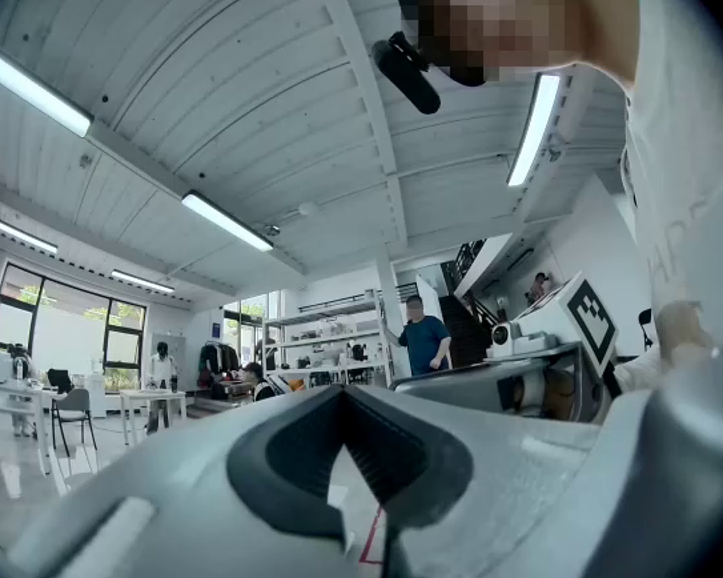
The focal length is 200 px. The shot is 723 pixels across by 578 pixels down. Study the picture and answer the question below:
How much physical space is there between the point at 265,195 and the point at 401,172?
4.964ft

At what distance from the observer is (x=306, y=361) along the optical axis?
10.500 feet

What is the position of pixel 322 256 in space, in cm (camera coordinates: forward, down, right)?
(360.1, -59.8, -70.0)

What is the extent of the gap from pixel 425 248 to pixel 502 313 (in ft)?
10.313

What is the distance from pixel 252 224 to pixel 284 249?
32.25 inches

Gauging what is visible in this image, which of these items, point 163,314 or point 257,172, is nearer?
point 257,172

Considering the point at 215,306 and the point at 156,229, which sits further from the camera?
the point at 215,306

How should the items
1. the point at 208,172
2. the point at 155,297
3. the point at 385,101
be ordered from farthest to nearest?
1. the point at 155,297
2. the point at 208,172
3. the point at 385,101

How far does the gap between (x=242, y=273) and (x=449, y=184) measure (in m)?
3.915

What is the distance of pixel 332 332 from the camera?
2.963 m

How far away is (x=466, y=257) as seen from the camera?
6.362 m

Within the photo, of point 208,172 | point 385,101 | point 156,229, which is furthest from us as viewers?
point 156,229

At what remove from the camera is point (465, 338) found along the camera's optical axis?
6251 millimetres

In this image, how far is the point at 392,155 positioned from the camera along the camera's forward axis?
167.7 centimetres

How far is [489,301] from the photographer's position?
20.298ft

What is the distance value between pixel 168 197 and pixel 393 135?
8.141ft

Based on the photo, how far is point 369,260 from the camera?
352.3cm

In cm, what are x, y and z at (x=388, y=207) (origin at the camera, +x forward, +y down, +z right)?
(258.7, -109.2, 36.8)

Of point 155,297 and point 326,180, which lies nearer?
point 326,180

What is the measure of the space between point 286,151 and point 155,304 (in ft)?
16.679

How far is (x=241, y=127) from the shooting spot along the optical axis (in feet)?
3.951

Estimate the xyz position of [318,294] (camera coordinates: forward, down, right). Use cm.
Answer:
(722.3, 22.3, -154.6)

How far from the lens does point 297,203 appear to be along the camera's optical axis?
2.216 metres
